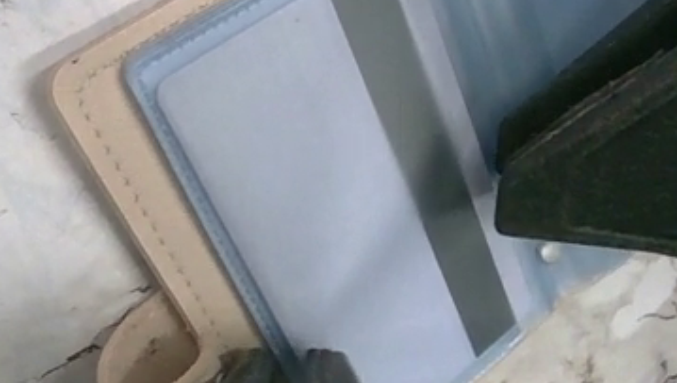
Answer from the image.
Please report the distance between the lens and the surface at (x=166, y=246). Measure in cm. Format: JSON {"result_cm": 13.8}
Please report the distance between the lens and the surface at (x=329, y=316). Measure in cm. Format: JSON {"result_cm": 15.6}
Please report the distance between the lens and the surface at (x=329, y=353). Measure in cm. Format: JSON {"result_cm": 14.0}
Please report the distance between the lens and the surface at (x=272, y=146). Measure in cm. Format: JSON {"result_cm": 14.5}
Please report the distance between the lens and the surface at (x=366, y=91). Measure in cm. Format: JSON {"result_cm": 15.5}
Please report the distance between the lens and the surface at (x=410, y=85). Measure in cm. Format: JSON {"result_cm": 16.1}
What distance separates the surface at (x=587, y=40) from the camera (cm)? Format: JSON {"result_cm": 18.6}
